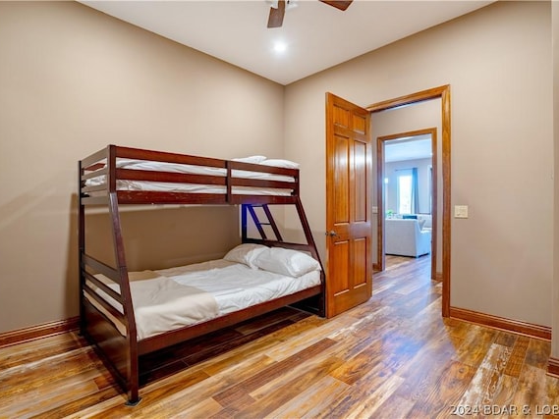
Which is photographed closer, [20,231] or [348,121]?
[20,231]

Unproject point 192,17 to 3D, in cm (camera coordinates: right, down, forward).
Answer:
(-84, -187, 291)

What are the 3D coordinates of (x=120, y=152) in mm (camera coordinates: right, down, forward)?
(-1050, -377, 1996)

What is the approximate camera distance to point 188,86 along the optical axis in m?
3.46

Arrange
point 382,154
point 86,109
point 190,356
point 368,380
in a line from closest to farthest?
1. point 368,380
2. point 190,356
3. point 86,109
4. point 382,154

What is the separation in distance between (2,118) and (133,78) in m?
1.13

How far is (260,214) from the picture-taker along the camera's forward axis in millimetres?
4187

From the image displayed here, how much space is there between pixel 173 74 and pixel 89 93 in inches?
35.6

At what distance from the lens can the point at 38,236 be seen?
256cm

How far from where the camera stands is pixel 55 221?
8.68ft

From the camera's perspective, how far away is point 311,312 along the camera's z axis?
10.4ft

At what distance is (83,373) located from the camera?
6.78ft

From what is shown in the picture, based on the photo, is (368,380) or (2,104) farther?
(2,104)

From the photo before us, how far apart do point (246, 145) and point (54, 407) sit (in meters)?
3.19

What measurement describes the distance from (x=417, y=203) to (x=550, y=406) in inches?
380

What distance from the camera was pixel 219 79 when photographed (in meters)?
3.76

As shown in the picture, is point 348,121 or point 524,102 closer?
point 524,102

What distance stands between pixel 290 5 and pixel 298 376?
2764 mm

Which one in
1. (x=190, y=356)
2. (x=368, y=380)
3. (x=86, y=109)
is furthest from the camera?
(x=86, y=109)

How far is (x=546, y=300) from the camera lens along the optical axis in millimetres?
2445

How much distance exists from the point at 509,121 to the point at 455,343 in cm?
199

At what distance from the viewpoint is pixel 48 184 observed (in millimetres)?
2600

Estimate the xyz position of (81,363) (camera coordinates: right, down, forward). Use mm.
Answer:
(-1432, 1116, 2187)
